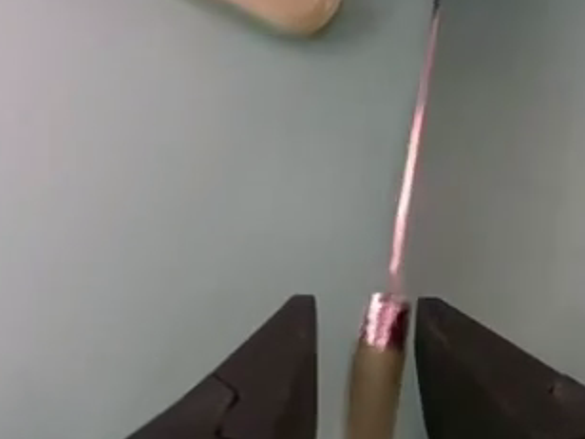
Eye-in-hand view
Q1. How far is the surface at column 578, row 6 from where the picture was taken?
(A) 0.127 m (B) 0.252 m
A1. A

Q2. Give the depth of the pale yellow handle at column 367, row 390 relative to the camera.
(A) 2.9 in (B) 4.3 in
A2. B

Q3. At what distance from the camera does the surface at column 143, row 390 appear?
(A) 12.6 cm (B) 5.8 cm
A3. A

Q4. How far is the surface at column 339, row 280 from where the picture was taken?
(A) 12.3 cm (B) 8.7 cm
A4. A

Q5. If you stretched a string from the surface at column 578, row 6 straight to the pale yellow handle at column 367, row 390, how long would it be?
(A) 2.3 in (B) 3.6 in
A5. B

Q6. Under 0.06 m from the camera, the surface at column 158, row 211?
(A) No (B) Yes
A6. A

